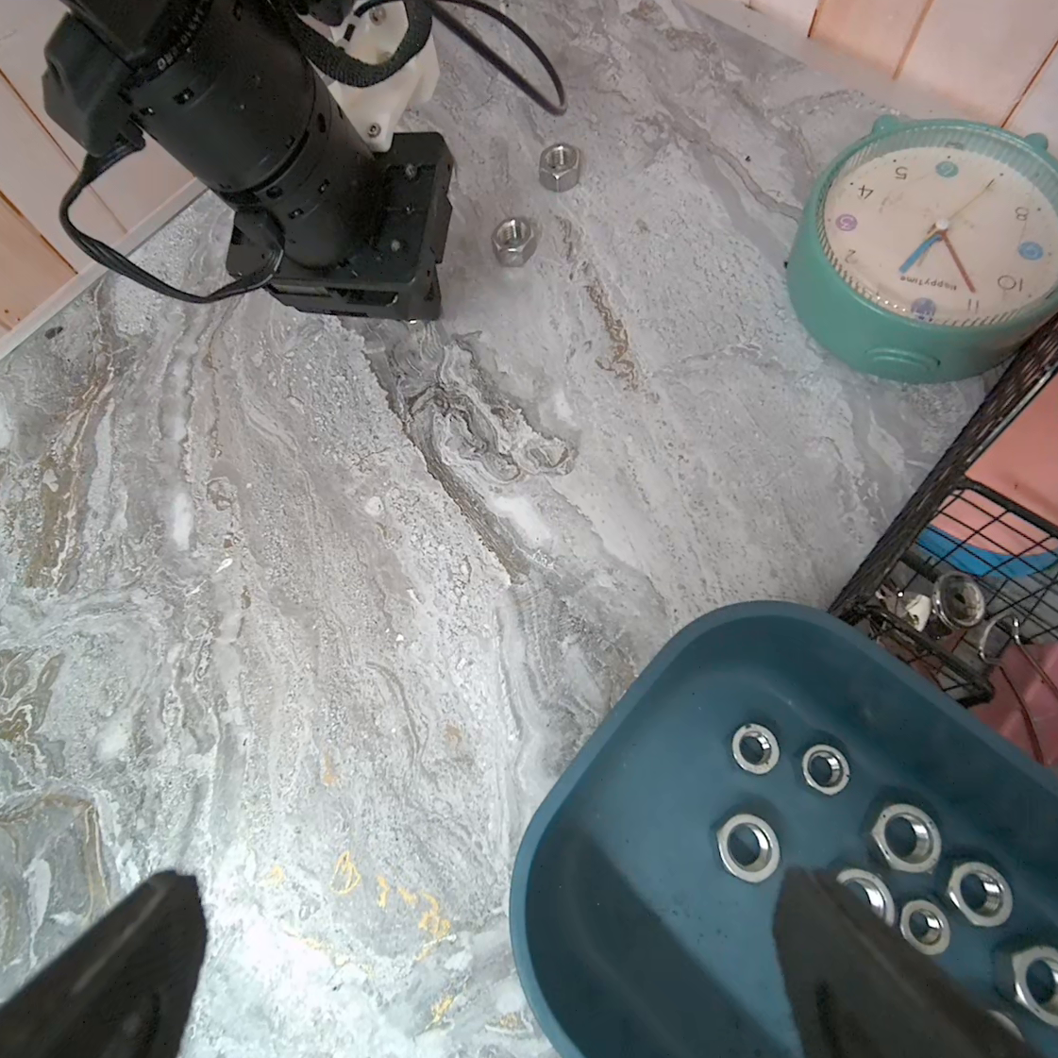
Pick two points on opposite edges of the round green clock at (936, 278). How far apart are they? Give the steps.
Real span ≈ 12.9 cm
Edges: (918, 382), (964, 121)
Span in pixels = √((964 - 918)² + (382 - 121)²) = 265 px
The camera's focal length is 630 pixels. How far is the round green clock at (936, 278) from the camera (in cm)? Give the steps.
Depth = focal length × real span / span in pixels = 630 × 12.9 / 265 = 30.7 cm
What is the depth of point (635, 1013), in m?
0.25
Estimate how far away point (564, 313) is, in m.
0.37
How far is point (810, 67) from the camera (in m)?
0.40
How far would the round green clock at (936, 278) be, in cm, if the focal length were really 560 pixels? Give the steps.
Depth = focal length × real span / span in pixels = 560 × 12.9 / 265 = 27.3 cm
